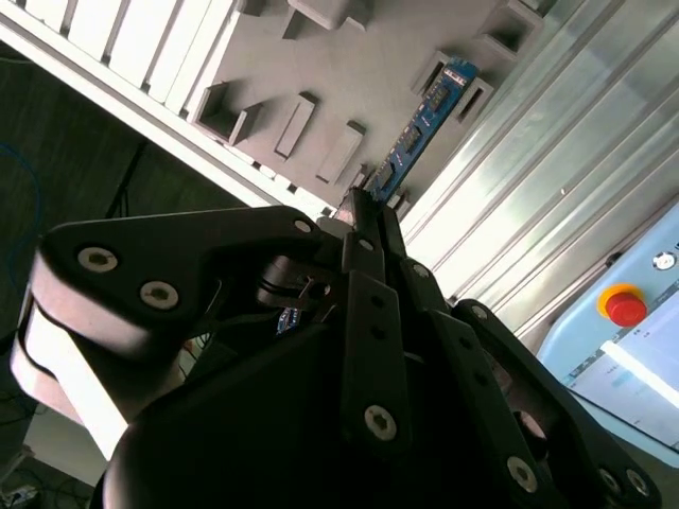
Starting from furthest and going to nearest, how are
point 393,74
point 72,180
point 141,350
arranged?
point 72,180
point 393,74
point 141,350

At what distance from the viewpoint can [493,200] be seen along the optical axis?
381 mm

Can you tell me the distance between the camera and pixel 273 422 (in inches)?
2.60

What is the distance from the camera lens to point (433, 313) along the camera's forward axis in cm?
10.6

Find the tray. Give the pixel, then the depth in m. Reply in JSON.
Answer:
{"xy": [350, 64], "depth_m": 0.339}

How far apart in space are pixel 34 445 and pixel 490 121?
7.198 ft

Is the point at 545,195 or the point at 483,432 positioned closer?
the point at 483,432

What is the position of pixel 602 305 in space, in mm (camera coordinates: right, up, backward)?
(238, -49, -375)

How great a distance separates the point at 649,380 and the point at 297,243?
457mm

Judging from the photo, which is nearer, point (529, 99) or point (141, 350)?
point (141, 350)

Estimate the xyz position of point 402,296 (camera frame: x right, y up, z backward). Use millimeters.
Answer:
(19, -13, -122)

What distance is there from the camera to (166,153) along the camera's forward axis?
49.80 inches

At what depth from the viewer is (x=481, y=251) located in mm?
405

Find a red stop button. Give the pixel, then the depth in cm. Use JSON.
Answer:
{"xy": [624, 306], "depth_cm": 35.6}

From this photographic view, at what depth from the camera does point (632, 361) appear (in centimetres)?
40.3

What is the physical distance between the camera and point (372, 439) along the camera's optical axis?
65 millimetres

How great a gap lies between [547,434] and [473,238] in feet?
1.038

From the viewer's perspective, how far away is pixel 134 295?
71mm

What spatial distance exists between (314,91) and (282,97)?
28 millimetres
